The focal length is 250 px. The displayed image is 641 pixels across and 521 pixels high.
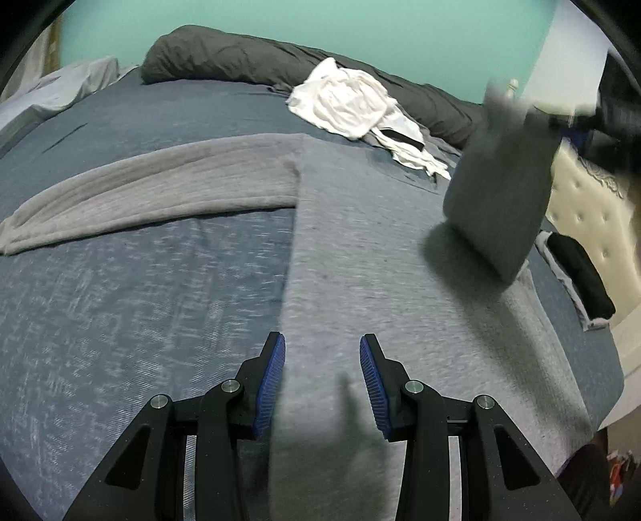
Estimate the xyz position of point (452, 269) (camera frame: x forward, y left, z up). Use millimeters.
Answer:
(295, -175, 5)

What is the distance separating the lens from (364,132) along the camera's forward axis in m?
0.540

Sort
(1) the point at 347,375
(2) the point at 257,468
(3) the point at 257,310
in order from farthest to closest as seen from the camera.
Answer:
(3) the point at 257,310 → (1) the point at 347,375 → (2) the point at 257,468

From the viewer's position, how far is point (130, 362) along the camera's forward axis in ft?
0.433

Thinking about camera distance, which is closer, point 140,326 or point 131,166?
point 140,326

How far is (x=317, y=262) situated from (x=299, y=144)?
0.214 m

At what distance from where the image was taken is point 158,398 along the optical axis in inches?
2.49

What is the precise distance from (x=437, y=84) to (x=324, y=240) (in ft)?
4.152

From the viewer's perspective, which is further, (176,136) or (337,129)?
(337,129)

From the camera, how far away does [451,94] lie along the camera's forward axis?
2.983 feet

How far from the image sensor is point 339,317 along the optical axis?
204mm

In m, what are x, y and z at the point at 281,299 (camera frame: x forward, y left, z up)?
(0.212, 0.033, -0.023)

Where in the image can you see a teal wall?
[320,28]

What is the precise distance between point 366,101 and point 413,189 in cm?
33.4

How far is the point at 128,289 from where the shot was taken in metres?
0.166

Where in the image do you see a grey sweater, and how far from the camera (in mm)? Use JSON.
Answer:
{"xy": [360, 261], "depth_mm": 253}

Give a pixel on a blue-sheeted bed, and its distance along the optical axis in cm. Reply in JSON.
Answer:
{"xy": [119, 320], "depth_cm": 14.7}

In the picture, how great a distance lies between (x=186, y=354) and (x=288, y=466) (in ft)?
0.345

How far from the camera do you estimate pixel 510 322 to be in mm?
276

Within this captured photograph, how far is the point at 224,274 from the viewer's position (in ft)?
0.688
